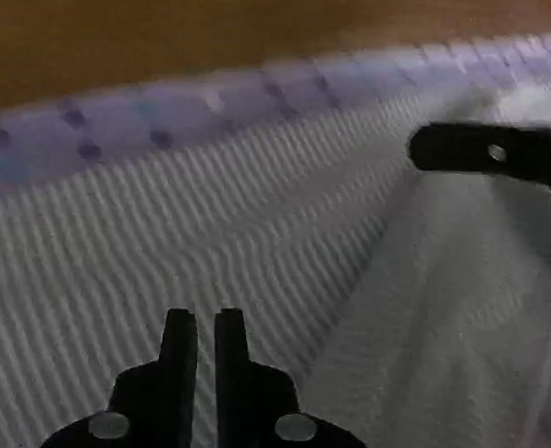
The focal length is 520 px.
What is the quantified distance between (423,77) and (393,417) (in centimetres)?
27.3

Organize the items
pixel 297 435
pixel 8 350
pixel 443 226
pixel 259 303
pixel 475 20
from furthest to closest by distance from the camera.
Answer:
1. pixel 475 20
2. pixel 443 226
3. pixel 259 303
4. pixel 8 350
5. pixel 297 435

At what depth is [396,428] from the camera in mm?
212

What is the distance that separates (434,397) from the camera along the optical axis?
0.227 m

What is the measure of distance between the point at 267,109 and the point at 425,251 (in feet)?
0.410

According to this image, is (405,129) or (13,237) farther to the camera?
(405,129)

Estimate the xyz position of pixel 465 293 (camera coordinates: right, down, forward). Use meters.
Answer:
(0.104, 0.039, 0.268)

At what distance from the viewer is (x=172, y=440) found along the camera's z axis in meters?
0.080

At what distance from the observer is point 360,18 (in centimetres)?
35.2

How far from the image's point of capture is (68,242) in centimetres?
21.7

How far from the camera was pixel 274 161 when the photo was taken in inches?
11.20

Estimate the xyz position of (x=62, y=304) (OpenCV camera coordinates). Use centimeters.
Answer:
(-8.8, 3.5, 20.1)

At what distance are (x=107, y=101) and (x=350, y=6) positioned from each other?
0.183 m

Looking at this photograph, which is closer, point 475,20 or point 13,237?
point 13,237

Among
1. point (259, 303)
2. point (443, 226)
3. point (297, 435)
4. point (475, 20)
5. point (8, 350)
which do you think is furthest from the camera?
point (475, 20)

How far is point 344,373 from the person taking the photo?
22.1 centimetres

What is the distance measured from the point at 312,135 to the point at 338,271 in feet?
0.302

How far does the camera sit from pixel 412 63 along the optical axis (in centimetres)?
39.8

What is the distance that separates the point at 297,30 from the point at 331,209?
132mm

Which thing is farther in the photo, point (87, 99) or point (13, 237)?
point (87, 99)

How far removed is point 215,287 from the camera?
0.748ft

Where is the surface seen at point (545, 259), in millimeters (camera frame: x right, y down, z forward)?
(177, 25, 305)

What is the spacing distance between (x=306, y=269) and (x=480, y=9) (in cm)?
33.9
